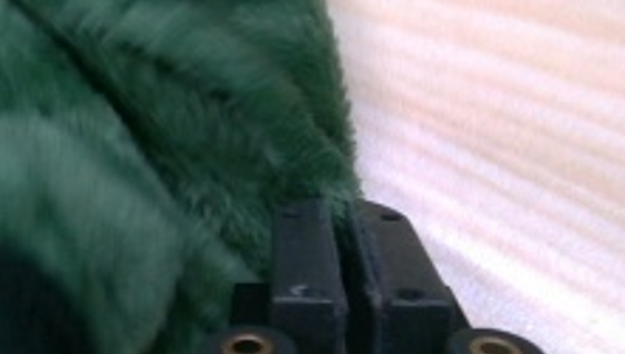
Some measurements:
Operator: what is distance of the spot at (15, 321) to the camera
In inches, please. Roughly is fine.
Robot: 3in
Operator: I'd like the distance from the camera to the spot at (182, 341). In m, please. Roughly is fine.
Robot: 0.09m
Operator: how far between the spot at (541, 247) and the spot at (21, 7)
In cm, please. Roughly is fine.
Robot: 11cm
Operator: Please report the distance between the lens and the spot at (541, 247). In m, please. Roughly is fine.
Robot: 0.13m
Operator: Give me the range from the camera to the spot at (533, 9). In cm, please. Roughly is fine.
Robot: 15cm
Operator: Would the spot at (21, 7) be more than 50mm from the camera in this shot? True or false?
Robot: true
